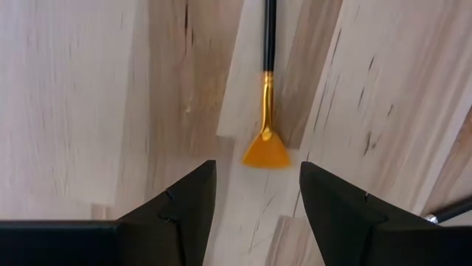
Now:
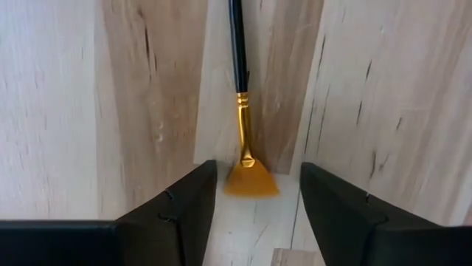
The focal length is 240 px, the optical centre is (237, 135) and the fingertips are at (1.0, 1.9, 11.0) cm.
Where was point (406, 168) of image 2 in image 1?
[392, 147]
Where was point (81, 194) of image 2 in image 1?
[103, 161]
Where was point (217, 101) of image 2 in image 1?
[245, 79]
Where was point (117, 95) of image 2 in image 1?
[152, 66]
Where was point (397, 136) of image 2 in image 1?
[387, 120]
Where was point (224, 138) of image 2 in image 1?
[247, 113]
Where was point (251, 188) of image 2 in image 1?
[265, 160]
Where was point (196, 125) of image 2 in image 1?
[223, 100]
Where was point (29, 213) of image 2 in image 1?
[45, 179]
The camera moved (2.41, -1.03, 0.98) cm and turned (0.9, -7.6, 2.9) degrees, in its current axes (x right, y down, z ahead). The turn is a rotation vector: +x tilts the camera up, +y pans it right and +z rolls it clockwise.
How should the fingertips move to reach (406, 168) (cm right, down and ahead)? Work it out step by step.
In image 1: (392, 147)
Lens distortion: small
With the camera's turn undone = (392, 147) rotated by (-0.9, 7.6, -2.9) degrees = (442, 143)
Parallax in x = 442 - 406 = 36 px
Pixels from centre = 442 - 237 = 205 px
Depth = (focal length × move right - pixels from centre × move ahead) / parallax = (240 × 2.41 - 205 × 0.98) / 36 = (578.4 - 200.9) / 36 = 377.5 / 36 = 10.5 cm
Right of the camera = (x - centre x) × depth / focal length = (406 - 237) × 10.5 / 240 = 7.4 cm
Down from the camera = (y - centre y) × depth / focal length = (168 - 135) × 10.5 / 240 = 1.4 cm
Offset = (right, down, depth) - fingertips = (7.4, 1.4, 10.5) - (1.0, 1.9, 11.0) = (6.4, -0.5, -0.5) cm
Between the fingers? no
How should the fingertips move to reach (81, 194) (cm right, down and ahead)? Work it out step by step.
In image 1: (103, 161)
Lens distortion: small
With the camera's turn undone = (103, 161) rotated by (-0.9, 7.6, -2.9) degrees = (143, 169)
Parallax in x = 143 - 81 = 62 px
Pixels from centre = 143 - 237 = -94 px
Depth = (focal length × move right - pixels from centre × move ahead) / parallax = (240 × 2.41 - (-94) × 0.98) / 62 = (578.4 - (-92.12)) / 62 = 670.52 / 62 = 10.8 cm
Right of the camera = (x - centre x) × depth / focal length = (81 - 237) × 10.8 / 240 = -7.0 cm
Down from the camera = (y - centre y) × depth / focal length = (194 - 135) × 10.8 / 240 = 2.7 cm
Offset = (right, down, depth) - fingertips = (-7.0, 2.7, 10.8) - (1.0, 1.9, 11.0) = (-8.0, 0.8, -0.2) cm
Between the fingers? no
